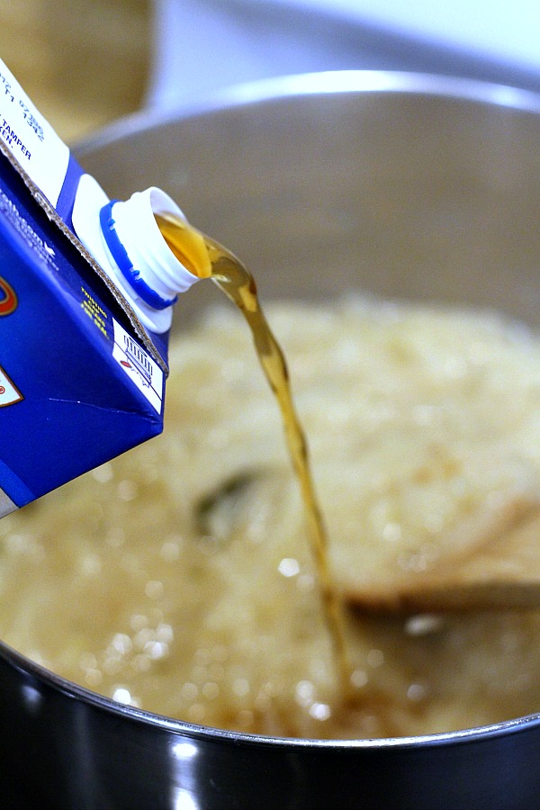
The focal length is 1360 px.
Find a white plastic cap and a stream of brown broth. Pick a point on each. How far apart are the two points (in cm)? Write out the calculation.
White plastic cap: at (133, 248), depth ~ 29.1 cm
Stream of brown broth: at (278, 381), depth ~ 39.2 cm
Offset across the image ~ 4.1 cm
Depth offset = 39.2 - 29.1 = 10.1 cm
Total distance = sqrt(offset across the image**2 + depth offset**2) = sqrt(4.1**2 + 10.1**2) = 10.9 cm
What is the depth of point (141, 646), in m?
0.443
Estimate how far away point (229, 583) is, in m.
0.462
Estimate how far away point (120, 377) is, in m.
0.273
